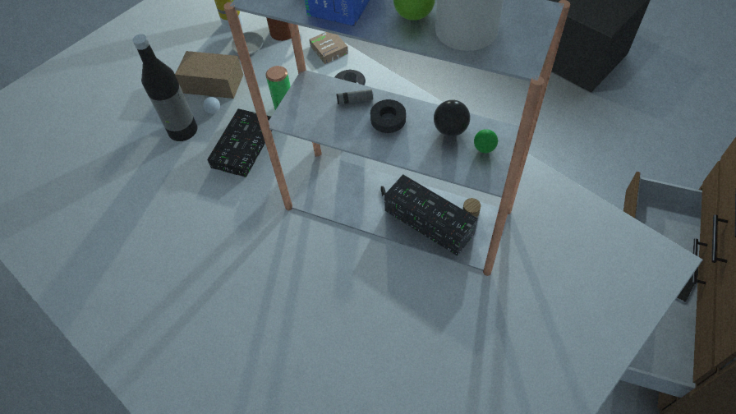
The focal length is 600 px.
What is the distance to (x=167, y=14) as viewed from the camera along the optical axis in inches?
70.38

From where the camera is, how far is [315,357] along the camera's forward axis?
3.921 ft

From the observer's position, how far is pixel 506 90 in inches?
97.44

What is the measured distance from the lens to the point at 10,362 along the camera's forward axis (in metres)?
1.942

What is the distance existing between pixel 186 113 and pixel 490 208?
0.766 m

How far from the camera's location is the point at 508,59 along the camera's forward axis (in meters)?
0.823

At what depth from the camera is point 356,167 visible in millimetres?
1438

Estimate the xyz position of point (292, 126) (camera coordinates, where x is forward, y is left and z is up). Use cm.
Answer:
(114.9, 14.4, 15.5)

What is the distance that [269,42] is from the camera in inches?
66.92

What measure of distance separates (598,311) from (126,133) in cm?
120.4

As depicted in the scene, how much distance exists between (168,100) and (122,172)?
0.744 ft

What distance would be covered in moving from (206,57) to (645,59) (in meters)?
1.875

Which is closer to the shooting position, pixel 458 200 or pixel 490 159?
pixel 490 159

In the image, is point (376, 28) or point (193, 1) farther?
point (193, 1)

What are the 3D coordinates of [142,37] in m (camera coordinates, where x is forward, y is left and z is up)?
(1.287, 0.484, 0.364)

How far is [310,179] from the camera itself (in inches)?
56.17

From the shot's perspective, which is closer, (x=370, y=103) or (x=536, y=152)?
(x=370, y=103)
